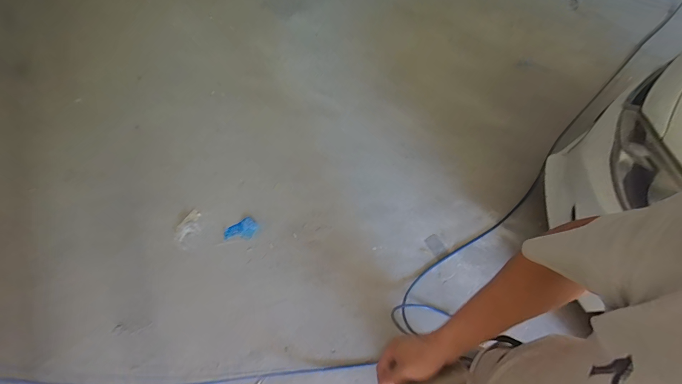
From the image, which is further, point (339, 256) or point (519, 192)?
point (519, 192)

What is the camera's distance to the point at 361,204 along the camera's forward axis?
157.1 centimetres

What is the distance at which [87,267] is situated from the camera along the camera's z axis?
152.2 centimetres

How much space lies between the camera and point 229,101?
2100 millimetres

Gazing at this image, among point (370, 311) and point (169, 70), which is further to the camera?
point (169, 70)

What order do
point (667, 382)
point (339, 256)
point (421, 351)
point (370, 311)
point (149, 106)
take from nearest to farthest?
point (667, 382), point (421, 351), point (370, 311), point (339, 256), point (149, 106)

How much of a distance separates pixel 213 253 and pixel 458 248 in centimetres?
120.8

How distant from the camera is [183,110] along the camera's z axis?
2.122 m

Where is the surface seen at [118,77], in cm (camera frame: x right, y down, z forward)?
(-154.6, -79.9, 213.4)

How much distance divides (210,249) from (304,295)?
542 mm

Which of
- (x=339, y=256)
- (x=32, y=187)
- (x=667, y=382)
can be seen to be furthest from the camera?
(x=32, y=187)

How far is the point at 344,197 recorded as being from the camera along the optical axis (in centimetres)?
158.9

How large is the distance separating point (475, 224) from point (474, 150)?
446mm

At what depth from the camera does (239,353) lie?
1226mm

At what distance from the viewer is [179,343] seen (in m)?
1.178

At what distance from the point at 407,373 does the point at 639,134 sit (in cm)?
110.5

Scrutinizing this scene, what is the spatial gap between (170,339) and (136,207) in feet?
3.076

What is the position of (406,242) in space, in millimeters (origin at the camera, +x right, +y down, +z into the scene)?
(320, 246, 1491)

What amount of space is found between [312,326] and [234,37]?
2.045 meters

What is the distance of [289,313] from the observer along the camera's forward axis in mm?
1341

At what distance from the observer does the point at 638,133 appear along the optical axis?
3.208ft

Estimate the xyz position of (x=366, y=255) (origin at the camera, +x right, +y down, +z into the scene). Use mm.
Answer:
(125, 306, 1483)

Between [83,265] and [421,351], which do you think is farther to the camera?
[83,265]
